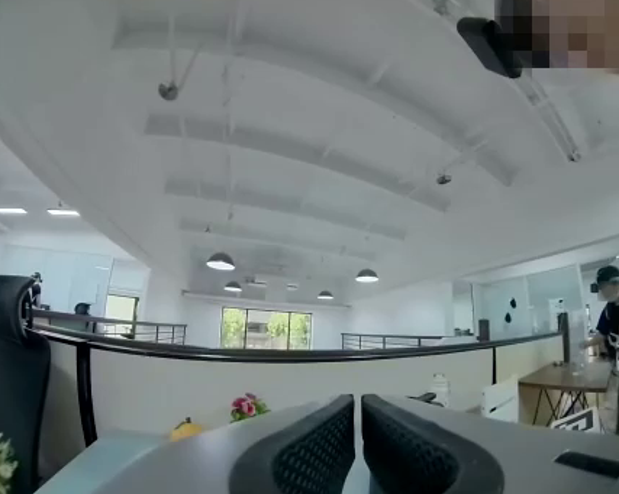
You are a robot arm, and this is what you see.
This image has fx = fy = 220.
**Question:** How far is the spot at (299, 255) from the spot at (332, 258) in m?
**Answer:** about 0.97 m

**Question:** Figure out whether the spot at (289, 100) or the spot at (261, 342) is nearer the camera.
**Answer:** the spot at (289, 100)

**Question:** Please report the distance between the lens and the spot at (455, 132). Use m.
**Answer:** about 2.46 m

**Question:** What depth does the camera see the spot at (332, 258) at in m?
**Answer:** about 6.39 m

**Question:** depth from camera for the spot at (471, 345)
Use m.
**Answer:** about 0.88 m

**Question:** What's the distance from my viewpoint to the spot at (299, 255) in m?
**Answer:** about 6.39 m

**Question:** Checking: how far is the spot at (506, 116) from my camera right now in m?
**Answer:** about 1.93 m

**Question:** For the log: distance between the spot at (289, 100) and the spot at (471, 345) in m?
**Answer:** about 3.11 m

